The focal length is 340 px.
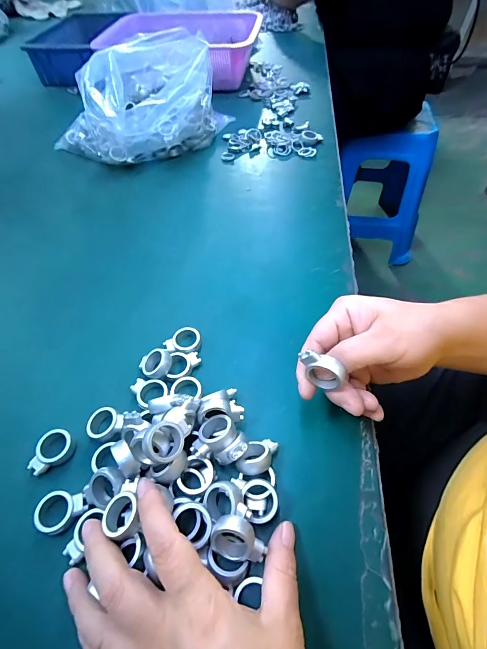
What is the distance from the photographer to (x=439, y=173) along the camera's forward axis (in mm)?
1683

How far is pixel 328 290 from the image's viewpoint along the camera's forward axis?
353mm

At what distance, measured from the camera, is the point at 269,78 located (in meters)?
0.689

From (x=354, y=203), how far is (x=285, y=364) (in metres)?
1.462

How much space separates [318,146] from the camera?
52.0cm

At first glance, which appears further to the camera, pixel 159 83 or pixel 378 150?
pixel 378 150

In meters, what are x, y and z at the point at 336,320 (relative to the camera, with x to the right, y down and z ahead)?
(0.067, -0.003, 0.246)

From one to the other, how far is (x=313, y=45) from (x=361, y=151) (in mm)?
377

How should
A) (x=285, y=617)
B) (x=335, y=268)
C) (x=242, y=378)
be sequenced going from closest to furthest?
(x=285, y=617) → (x=242, y=378) → (x=335, y=268)

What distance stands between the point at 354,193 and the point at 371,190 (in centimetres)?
7.9

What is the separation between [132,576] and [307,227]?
1.254 feet

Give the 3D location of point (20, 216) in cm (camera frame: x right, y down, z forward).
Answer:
(-31.0, -15.0, 47.0)

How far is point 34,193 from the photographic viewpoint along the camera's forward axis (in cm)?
49.9

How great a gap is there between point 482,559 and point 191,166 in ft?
1.785

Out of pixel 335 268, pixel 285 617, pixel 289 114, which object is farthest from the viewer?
pixel 289 114

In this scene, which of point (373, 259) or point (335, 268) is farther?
point (373, 259)

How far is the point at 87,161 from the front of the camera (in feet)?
1.743

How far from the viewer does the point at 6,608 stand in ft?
0.678

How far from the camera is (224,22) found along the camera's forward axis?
0.725m

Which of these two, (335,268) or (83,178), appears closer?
(335,268)

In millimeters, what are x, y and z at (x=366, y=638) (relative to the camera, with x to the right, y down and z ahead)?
(70, 180, 193)

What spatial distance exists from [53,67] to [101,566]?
0.883m

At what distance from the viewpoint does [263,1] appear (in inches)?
40.53
